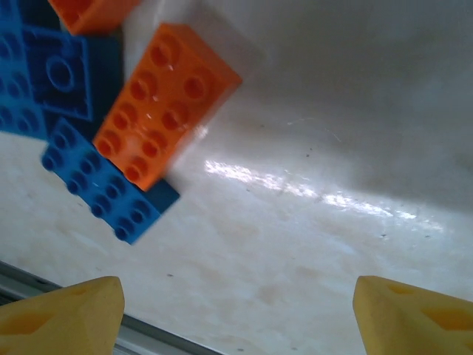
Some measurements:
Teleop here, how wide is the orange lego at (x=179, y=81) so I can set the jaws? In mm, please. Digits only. 30
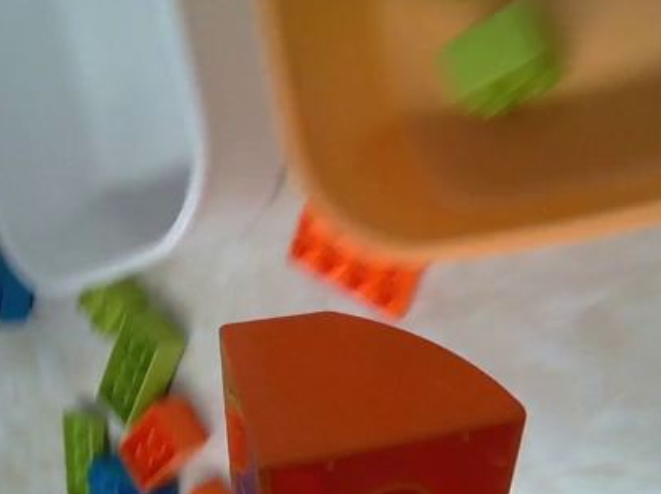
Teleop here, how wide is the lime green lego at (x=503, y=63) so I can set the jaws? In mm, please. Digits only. 36
